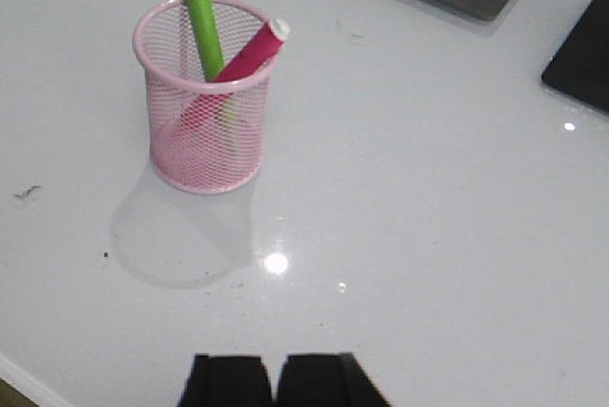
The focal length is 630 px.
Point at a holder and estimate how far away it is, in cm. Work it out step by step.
Pixel: (207, 118)
Edge pixels: (146, 83), (266, 106)
Apparent size = √((266 - 146)² + (106 - 83)²) = 122 px
True size ≈ 7.6 cm
Depth = focal length × true size / apparent size = 630 × 7.6 / 122 = 39.2 cm
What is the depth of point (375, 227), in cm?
43.5
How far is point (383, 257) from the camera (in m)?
0.421
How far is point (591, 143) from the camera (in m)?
0.502
